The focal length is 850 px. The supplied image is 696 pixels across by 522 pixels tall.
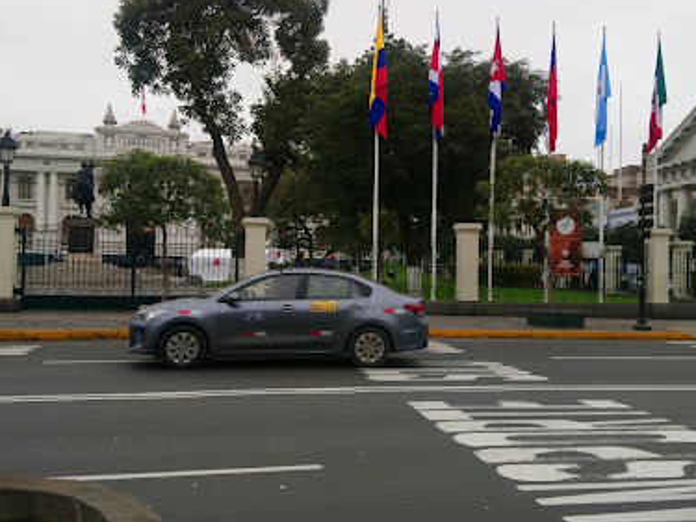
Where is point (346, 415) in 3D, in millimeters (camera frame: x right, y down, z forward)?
(-15, 1627, 8953)

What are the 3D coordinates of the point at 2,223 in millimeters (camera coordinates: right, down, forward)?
(-8238, -891, 20659)

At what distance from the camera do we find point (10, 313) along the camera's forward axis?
20648 millimetres

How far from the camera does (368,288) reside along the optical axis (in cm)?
1318

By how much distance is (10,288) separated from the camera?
20.9 meters

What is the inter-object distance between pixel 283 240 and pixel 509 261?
21.4 meters

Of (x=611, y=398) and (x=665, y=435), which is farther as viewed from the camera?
(x=611, y=398)

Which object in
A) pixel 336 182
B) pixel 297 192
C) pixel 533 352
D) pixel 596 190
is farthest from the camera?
pixel 297 192

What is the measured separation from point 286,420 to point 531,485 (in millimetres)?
3119

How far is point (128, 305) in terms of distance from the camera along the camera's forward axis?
21.7 meters

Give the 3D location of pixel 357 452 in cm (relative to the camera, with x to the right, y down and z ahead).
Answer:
(8, 163, 723)

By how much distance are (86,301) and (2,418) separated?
13.4 metres

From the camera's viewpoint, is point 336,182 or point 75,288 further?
point 336,182

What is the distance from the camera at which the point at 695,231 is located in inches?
1662

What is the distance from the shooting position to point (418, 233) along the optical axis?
120 feet

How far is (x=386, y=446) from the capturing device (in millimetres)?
7441

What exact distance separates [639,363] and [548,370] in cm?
230

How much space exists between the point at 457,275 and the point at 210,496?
677 inches

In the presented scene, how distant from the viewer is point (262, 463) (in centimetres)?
684

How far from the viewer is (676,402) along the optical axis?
32.9 feet

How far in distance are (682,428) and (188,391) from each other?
5.74 meters

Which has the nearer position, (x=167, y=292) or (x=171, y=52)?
(x=167, y=292)

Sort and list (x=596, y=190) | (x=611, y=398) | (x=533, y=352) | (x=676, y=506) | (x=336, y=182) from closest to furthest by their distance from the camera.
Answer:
(x=676, y=506), (x=611, y=398), (x=533, y=352), (x=596, y=190), (x=336, y=182)
